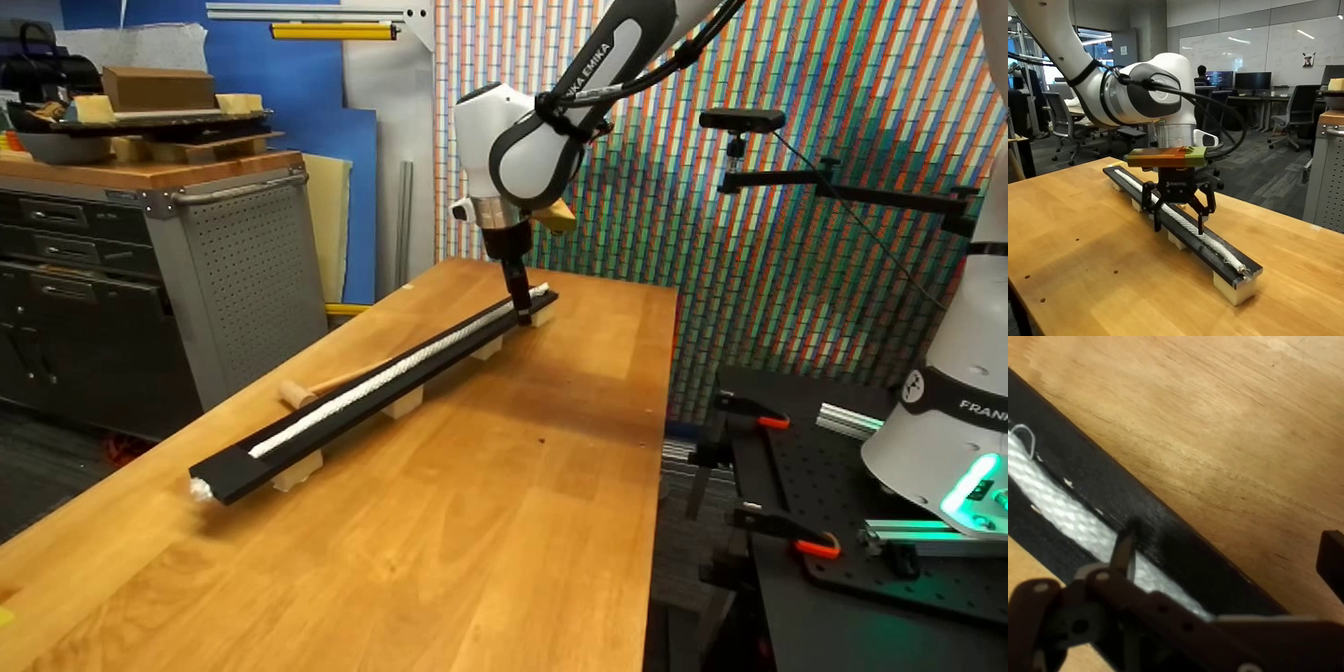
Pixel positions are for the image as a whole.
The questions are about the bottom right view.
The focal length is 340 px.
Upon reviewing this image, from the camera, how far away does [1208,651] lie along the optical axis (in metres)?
0.074

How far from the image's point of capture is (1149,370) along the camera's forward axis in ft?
0.728

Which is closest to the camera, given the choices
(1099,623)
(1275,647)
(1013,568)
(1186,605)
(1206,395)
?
(1275,647)

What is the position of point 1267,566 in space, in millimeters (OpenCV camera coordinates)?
(61, 41, 230)

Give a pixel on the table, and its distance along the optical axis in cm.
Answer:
(1284, 439), 22.1 cm

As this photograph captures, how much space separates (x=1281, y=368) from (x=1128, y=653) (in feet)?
0.630

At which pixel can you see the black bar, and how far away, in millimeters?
(1100, 475), 171 millimeters

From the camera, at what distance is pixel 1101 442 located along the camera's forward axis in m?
0.228

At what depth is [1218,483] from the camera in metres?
0.227

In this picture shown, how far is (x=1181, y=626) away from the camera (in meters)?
0.084

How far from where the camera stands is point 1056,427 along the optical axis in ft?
0.557

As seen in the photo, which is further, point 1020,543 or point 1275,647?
point 1020,543

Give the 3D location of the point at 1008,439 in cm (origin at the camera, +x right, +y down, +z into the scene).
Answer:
(-8.3, -3.2, 16.7)

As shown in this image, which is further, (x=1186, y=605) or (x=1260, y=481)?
(x=1260, y=481)

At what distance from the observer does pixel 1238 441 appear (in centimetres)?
22.3

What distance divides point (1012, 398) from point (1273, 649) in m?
0.162

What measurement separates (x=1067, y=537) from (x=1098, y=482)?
0.109 feet

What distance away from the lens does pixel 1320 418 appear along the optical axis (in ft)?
0.718

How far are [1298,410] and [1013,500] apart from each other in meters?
0.177
